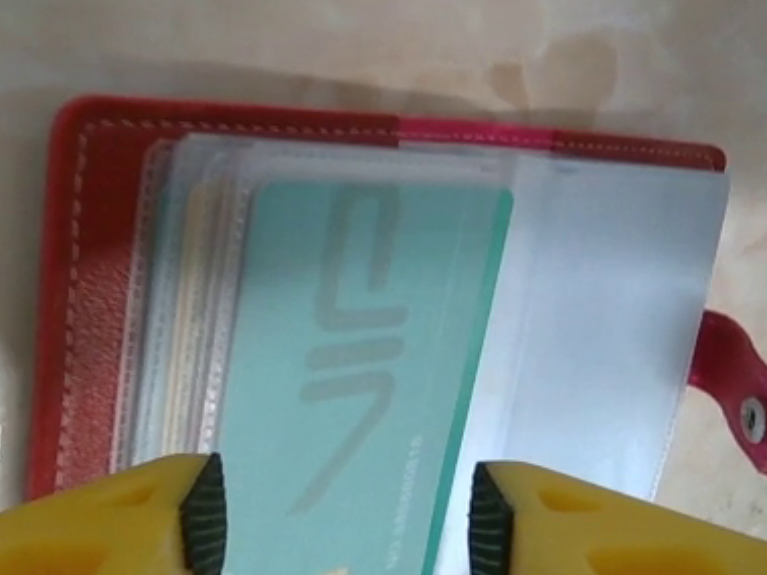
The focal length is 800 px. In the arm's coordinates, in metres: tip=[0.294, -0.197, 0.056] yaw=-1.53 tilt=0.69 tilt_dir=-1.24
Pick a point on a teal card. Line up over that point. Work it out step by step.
Teal card: pixel (367, 280)
Where the gripper would land: (210, 386)
Offset right in the picture ~ 0.029 m
Offset up in the picture ~ 0.011 m
Picture right, in the arm's axes = (cos(yaw), sin(yaw)) = (cos(-1.53), sin(-1.53)) = (0.041, -0.999)
Picture up, in the arm's axes = (-sin(yaw), cos(yaw)) = (0.999, 0.041)
Move = offset right * picture right + offset up * picture up = 0.029 * (0.041, -0.999) + 0.011 * (0.999, 0.041) = (0.012, -0.029) m
New position = tip + move = (0.294, -0.197) + (0.012, -0.029) = (0.306, -0.226) m
Distance to move = sqrt(0.012**2 + (-0.029)**2) = 0.031 m
Already lined up (within 0.02 m)? 0.031 >= 0.02, so no
